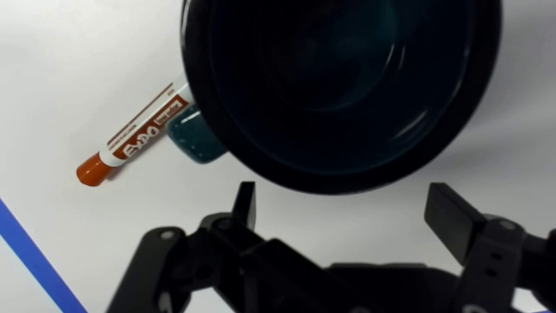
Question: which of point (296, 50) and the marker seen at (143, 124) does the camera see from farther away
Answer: marker seen at (143, 124)

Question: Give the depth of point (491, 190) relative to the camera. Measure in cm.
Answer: 22.3

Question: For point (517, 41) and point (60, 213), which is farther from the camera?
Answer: point (60, 213)

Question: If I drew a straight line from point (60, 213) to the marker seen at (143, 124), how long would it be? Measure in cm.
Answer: 11.7

